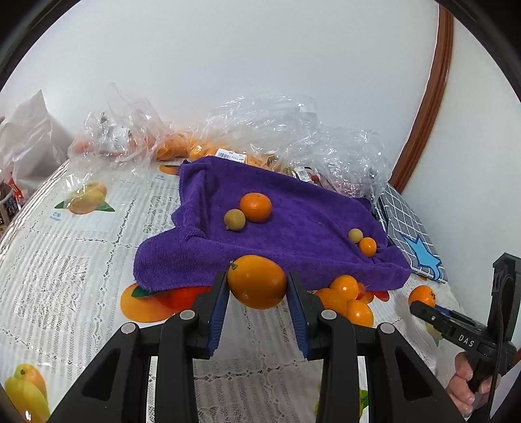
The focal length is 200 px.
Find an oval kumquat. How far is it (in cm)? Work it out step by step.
Pixel: (256, 281)
Endpoints: (231, 265), (282, 298)
Size in pixels = √((282 − 231)² + (298 − 265)²) = 61 px
Real size ≈ 3.5 cm
Depth = focal length × real size / size in pixels = 200 × 3.5 / 61 = 11.5 cm
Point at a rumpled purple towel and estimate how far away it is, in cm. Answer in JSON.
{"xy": [293, 221], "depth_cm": 29.6}
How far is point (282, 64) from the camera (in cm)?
35.8
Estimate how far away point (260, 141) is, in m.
0.404
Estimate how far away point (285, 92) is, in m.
0.405
